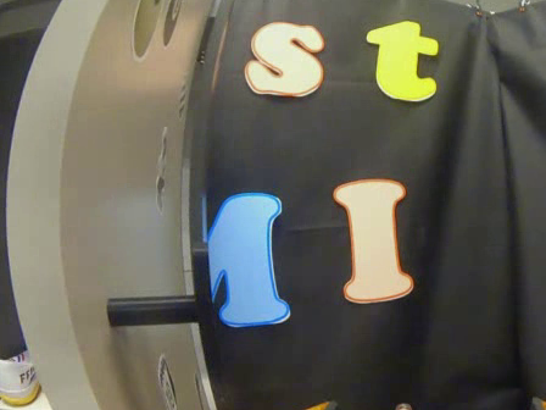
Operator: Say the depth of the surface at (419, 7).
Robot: 116.3 cm
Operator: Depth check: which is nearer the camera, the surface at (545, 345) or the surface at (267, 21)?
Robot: the surface at (545, 345)
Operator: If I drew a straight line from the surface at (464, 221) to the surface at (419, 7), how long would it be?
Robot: 85.9 cm
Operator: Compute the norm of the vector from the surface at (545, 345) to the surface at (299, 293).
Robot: 70.2 cm
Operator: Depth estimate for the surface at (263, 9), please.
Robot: 113.3 cm
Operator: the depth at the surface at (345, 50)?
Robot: 114.5 cm
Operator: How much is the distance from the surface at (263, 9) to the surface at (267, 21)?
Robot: 5.8 cm
